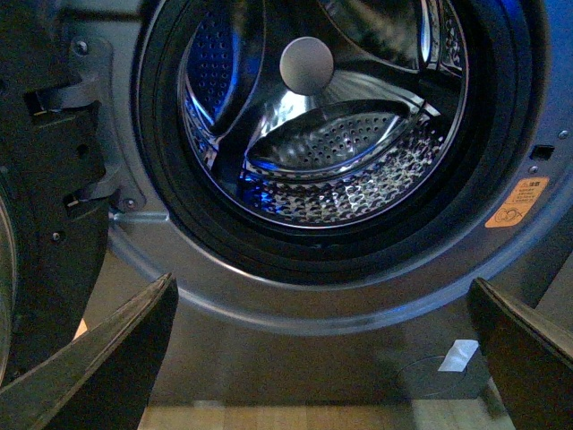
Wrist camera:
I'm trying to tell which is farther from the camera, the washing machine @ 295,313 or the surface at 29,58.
washing machine @ 295,313
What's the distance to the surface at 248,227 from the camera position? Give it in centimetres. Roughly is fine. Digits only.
44
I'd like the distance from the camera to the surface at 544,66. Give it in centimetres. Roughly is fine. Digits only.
30
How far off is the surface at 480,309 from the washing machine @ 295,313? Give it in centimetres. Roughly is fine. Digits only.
39
